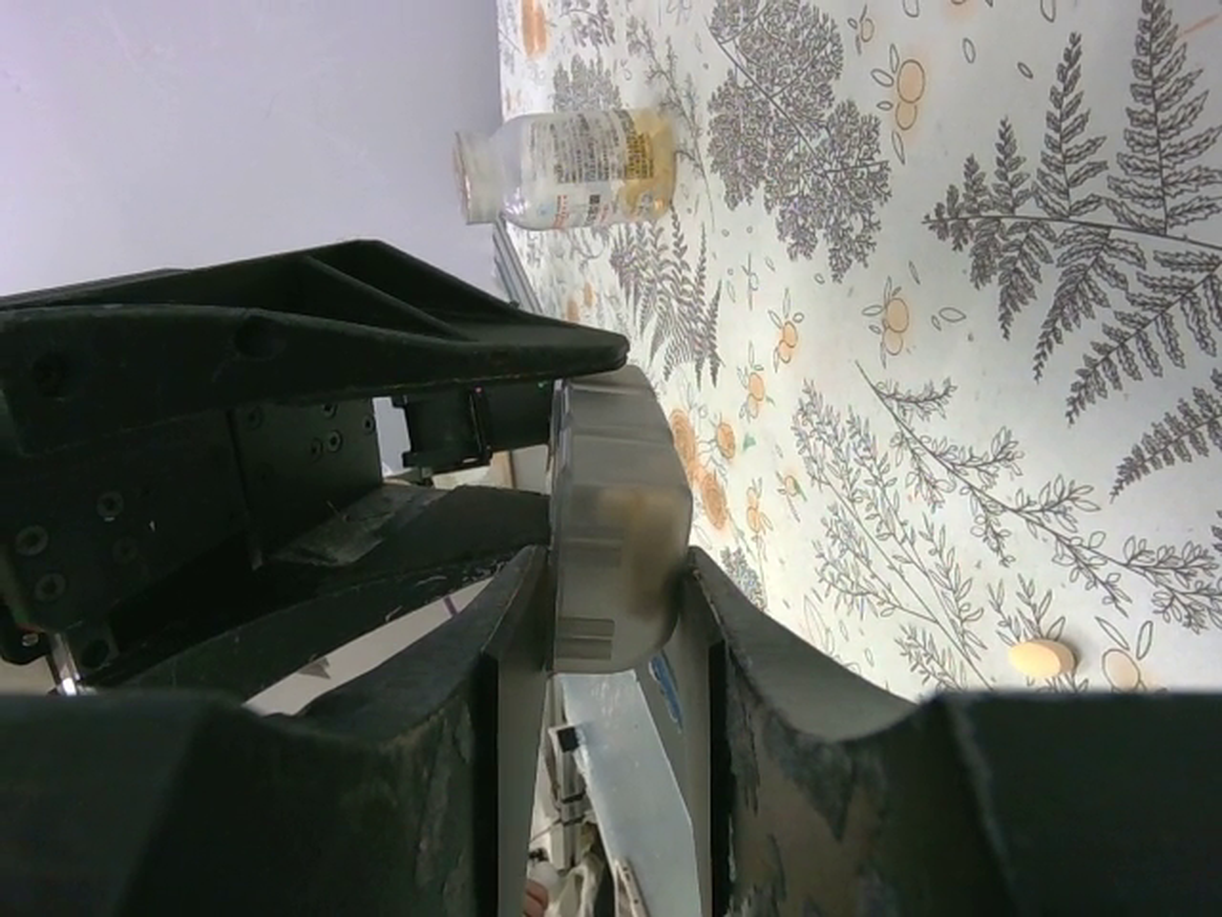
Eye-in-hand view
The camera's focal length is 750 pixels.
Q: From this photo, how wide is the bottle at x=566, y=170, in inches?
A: 1.9 inches
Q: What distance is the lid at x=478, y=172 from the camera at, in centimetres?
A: 31.9 centimetres
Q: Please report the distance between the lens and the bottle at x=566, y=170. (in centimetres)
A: 32.6 centimetres
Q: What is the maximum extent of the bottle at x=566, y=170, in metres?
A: 0.097 metres
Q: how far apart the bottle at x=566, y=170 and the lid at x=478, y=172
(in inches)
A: 1.5 inches
